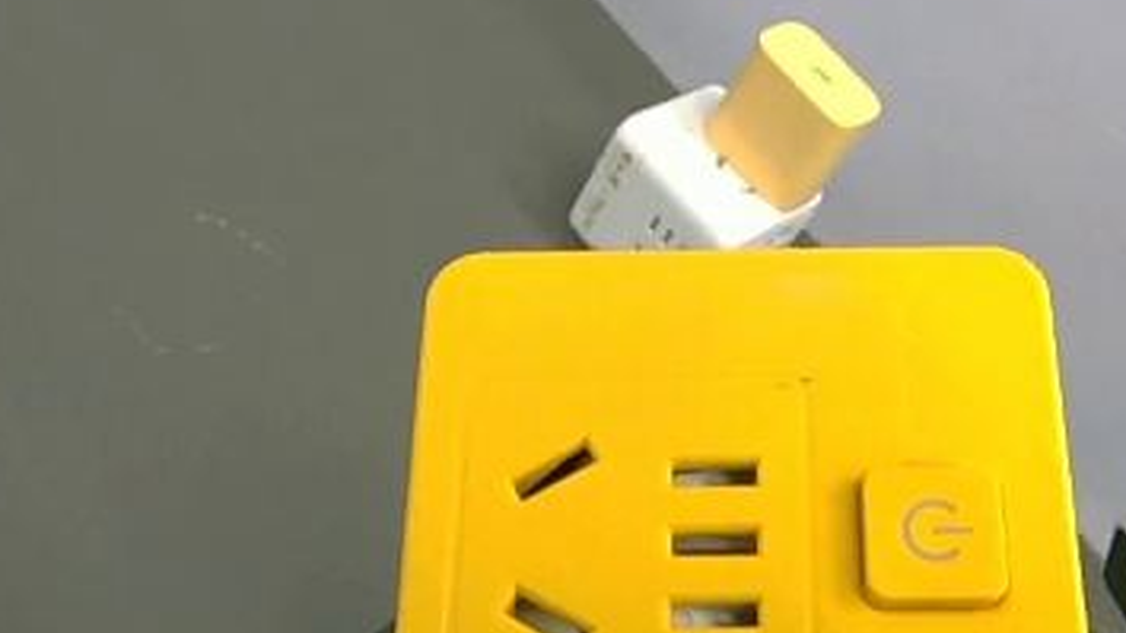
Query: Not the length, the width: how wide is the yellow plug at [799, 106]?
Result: About 4 cm.
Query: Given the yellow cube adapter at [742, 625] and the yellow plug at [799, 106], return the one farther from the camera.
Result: The yellow plug.
